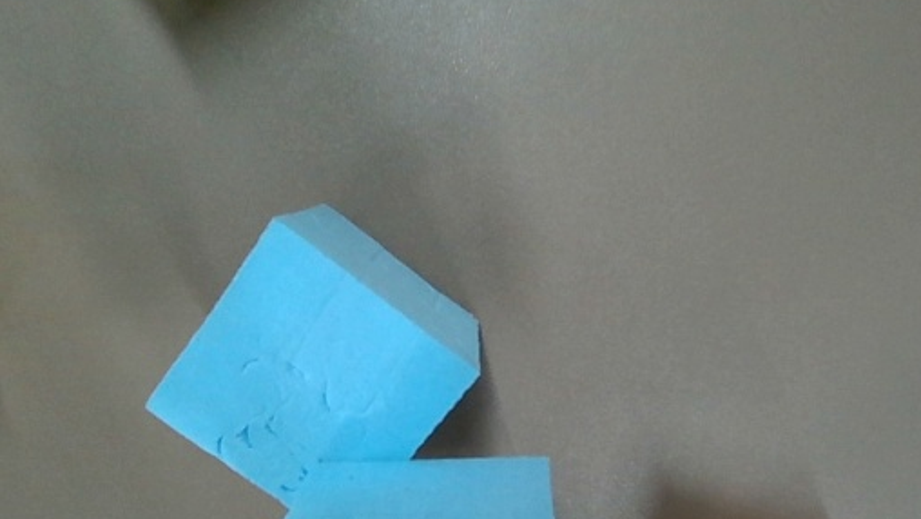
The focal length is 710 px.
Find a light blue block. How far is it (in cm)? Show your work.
Location: (329, 356)
Edge pixels: (221, 296), (423, 440)
Apparent span = √((423 − 221)² + (440 − 296)²) = 248 px
Actual span ≈ 6.0 cm
Distance from the camera = focal length × actual span / apparent span = 710 × 6.0 / 248 = 17.2 cm
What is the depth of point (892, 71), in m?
0.215
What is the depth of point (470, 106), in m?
0.222
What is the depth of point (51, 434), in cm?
24.1
